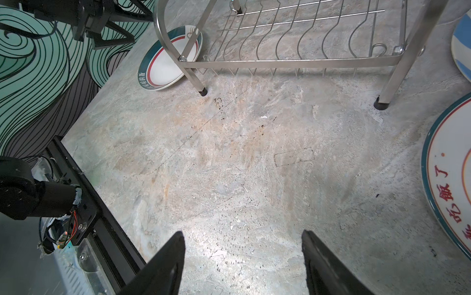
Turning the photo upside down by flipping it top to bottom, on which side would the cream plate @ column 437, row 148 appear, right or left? right
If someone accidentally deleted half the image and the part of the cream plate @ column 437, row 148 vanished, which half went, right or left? right
